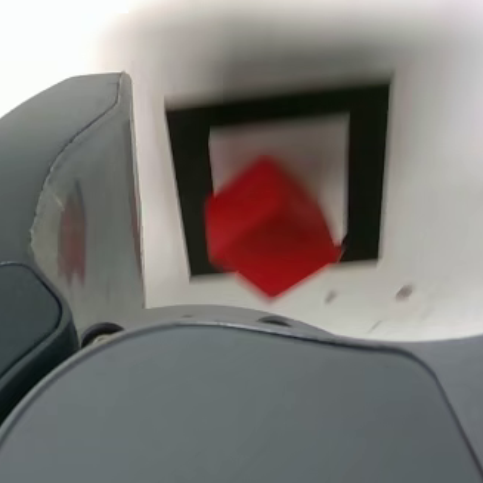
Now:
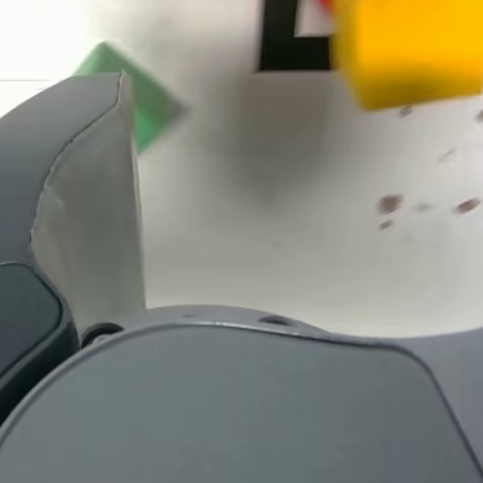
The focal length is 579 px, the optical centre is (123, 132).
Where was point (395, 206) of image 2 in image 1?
hidden
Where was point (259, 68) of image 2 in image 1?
[191, 275]
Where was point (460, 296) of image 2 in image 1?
hidden
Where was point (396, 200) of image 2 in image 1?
hidden
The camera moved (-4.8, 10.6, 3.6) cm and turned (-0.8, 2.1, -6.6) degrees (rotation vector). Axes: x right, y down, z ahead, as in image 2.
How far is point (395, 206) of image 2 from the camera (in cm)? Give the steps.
In image 1: hidden, so can't triangulate
Depth ≈ 30.5 cm
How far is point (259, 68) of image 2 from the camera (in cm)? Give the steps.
In image 1: (191, 275)
Lens distortion: small
With the camera's turn undone = (191, 275) rotated by (0.8, -2.1, 6.6) degrees = (153, 272)
Shift in y = 272 - 68 = 204 px
Pixels from centre = 272 - 132 = 140 px
Depth = (focal length · move down - pixels from centre · move ahead) / shift = (579 · 10.6 - 140 · 3.6) / 204 = (6137.4 - 504) / 204 = 5633.4 / 204 = 27.6 cm
